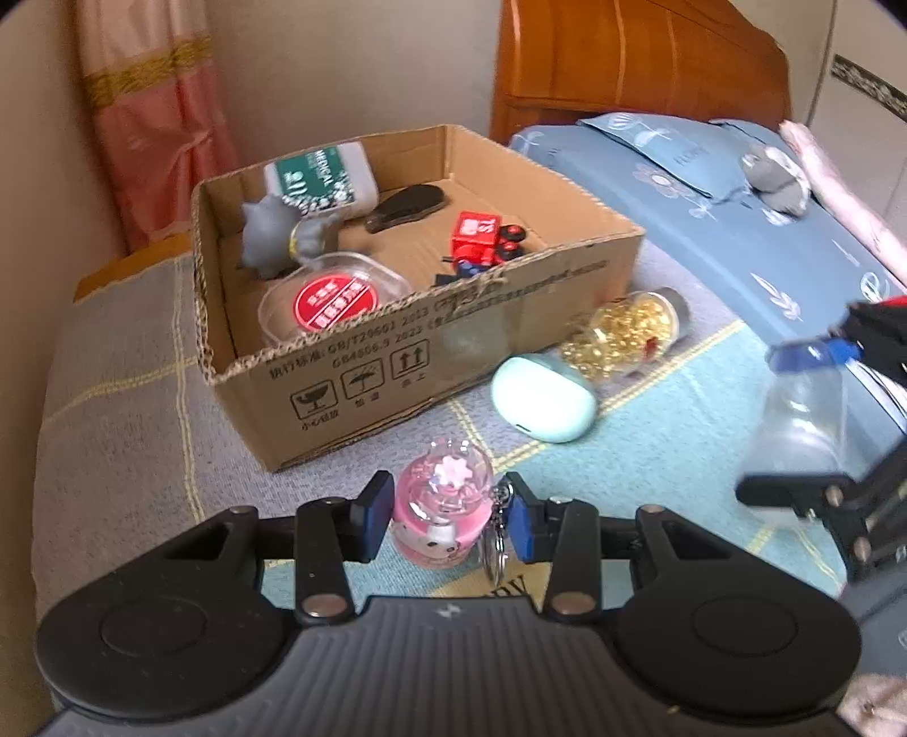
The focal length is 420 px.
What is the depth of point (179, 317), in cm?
27.1
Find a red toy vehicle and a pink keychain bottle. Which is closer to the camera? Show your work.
Red toy vehicle: pixel (482, 238), depth: about 26.5 cm
Pink keychain bottle: pixel (444, 505), depth: about 12.8 cm
Comparison: 12.8 < 26.5
Closer to the camera: pink keychain bottle
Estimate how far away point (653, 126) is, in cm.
82.3
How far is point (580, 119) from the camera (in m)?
0.937
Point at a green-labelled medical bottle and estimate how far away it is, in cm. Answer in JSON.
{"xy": [321, 179], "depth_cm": 29.6}
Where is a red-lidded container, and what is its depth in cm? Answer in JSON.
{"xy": [332, 298], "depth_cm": 20.9}
